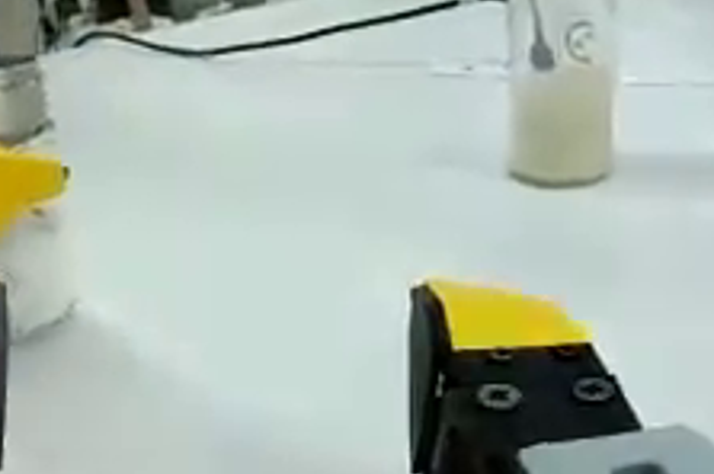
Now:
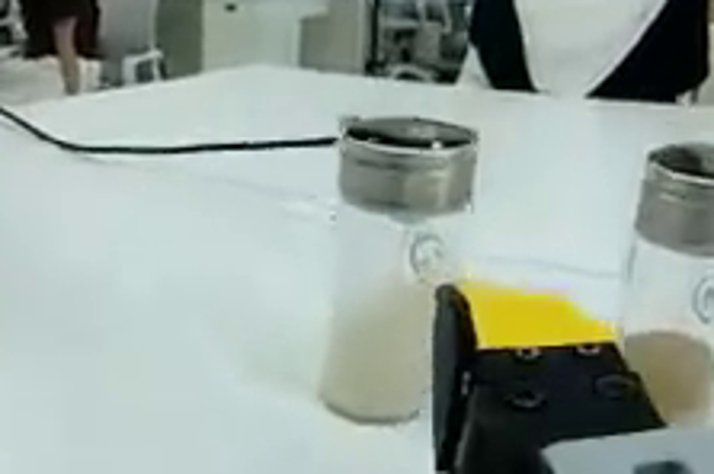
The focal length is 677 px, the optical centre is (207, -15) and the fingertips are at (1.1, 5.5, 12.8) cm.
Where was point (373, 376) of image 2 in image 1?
[560, 149]
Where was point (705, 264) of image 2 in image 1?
out of view
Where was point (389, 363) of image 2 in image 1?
[570, 126]
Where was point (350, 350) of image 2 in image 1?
[535, 121]
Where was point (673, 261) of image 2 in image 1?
out of view
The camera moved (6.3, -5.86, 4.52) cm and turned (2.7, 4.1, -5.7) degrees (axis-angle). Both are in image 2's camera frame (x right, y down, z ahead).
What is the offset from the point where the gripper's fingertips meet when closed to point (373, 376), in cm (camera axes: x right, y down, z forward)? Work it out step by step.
Same point in image 1: (560, 149)
Lens distortion: too large to triangulate
Estimated depth ≈ 23.0 cm
Right of the camera ≈ 6.6 cm
Down from the camera ≈ 15.5 cm
From the fingertips = (right, down, depth) − fingertips = (6.6, 15.5, 23.0) − (1.1, 5.5, 12.8) = (5.5, 10.0, 10.2) cm
Between the fingers? no
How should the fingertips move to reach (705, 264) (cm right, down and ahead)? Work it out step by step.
Same point in image 1: out of view, so can't triangulate
Estimated depth ≈ 15.8 cm
Right of the camera ≈ 15.9 cm
Down from the camera ≈ 8.9 cm
From the fingertips = (right, down, depth) − fingertips = (15.9, 8.9, 15.8) − (1.1, 5.5, 12.8) = (14.8, 3.4, 3.0) cm
Between the fingers? no
